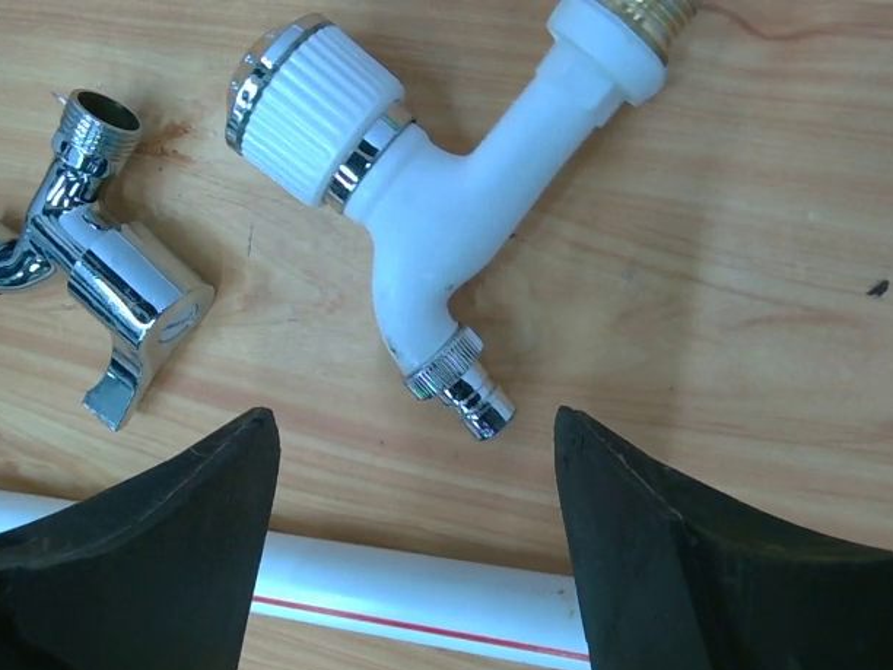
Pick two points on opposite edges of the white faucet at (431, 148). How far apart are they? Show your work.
True size ≈ 7.2 cm
Edge pixels: (244, 62), (537, 197)
Apparent size = sqrt((537 - 244)^2 + (197 - 62)^2) = 323 px
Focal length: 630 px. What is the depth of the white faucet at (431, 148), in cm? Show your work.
Distance = focal length * true size / apparent size = 630 * 7.2 / 323 = 14.0 cm
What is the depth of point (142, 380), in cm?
19.3
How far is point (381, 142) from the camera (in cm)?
14.0
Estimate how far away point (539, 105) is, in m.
0.137
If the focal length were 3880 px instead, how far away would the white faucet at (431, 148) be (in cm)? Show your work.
Distance = focal length * true size / apparent size = 3880 * 7.2 / 323 = 86.5 cm
